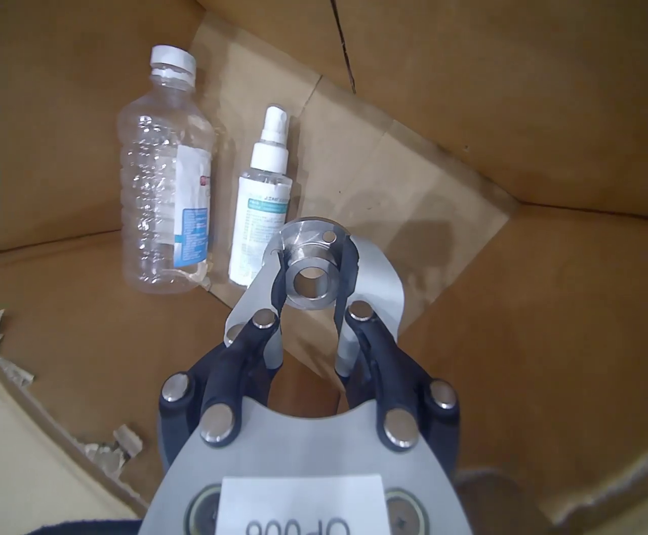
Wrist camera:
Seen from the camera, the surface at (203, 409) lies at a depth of 2.4 inches.
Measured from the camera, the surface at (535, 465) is 2.7 inches away.
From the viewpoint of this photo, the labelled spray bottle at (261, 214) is 6.9 inches away.
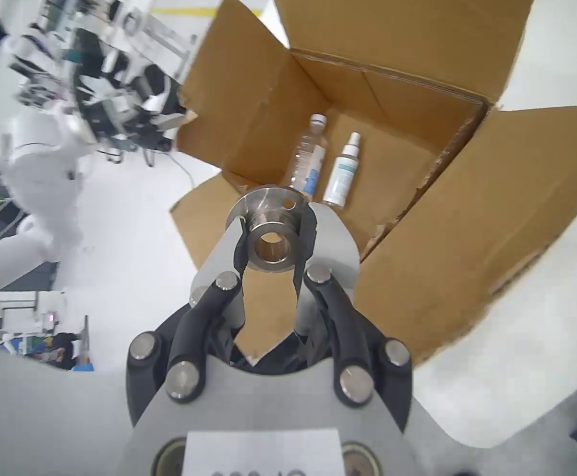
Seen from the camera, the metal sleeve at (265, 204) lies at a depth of 4.9 inches.
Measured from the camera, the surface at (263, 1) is 61.8 inches away.
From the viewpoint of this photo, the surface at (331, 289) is 3.3 inches away.
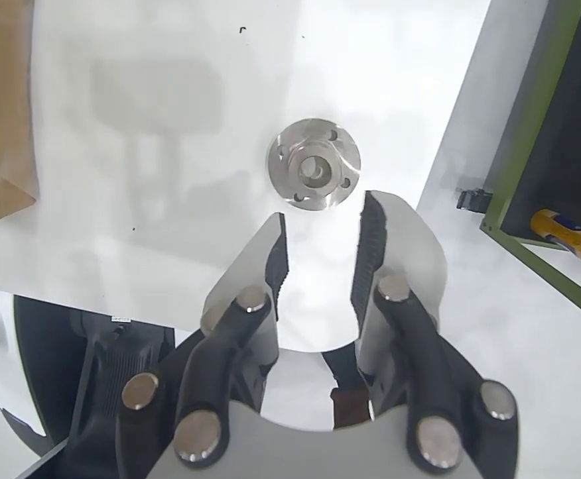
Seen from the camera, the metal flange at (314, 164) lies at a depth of 7.1 inches.
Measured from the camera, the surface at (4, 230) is 9.3 inches away.
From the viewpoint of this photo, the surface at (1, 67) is 6.7 inches away.
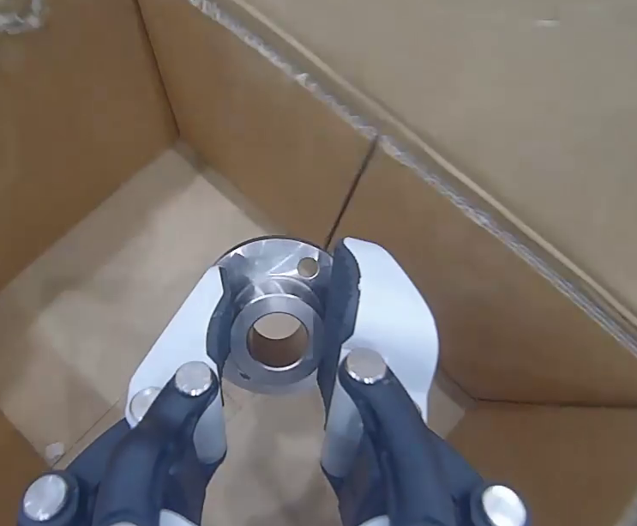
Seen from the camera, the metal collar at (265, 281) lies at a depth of 4.9 inches.
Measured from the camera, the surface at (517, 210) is 5.5 inches away.
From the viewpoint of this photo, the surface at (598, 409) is 6.9 inches away.
